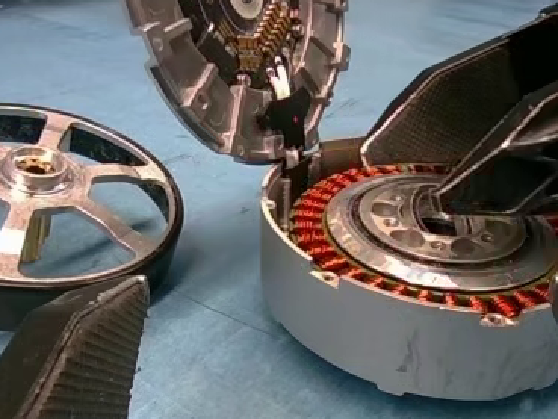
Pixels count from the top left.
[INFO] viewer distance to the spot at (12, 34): 423 mm
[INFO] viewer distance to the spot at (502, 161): 127 mm
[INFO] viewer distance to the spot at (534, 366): 125 mm
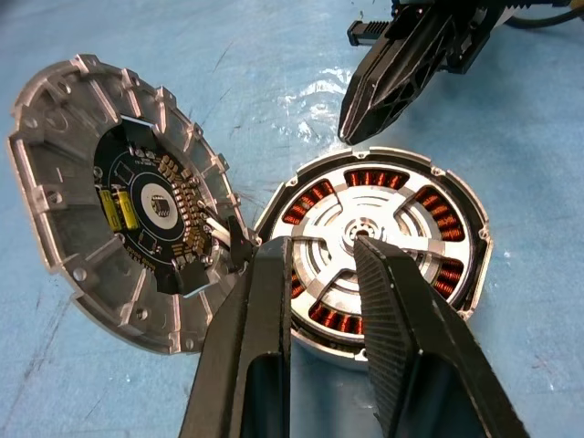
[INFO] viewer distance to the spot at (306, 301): 137 mm
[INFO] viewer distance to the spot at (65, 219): 80 mm
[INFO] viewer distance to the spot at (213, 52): 330 mm
